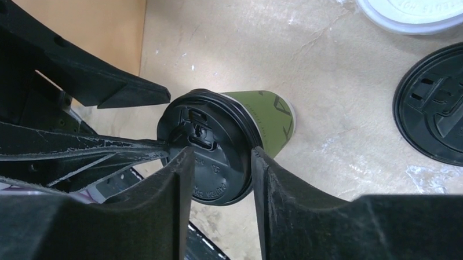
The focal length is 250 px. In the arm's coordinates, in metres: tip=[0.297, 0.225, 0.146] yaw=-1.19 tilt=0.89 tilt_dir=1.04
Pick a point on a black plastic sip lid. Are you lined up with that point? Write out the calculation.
Black plastic sip lid: at (429, 102)
Going straight down, the gripper lands at: (237, 144)
Gap right in the image ≈ 0.097 m
Gap up in the image ≈ 0.024 m
Image right, in the arm's axes = (cos(yaw), sin(yaw)) = (cos(-1.19), sin(-1.19)) = (0.372, -0.928)
Image up, in the arm's axes = (-sin(yaw), cos(yaw)) = (0.928, 0.372)
Move = gap right · image right + gap up · image up = 0.097 · (0.372, -0.928) + 0.024 · (0.928, 0.372) = (0.058, -0.081) m
Target = tip + move = (0.297, 0.225) + (0.058, -0.081) = (0.355, 0.144) m
Distance to move = √(0.058² + (-0.081)²) = 0.100 m
Lined up (within 0.02 m)? 0.100 ≥ 0.02, so no
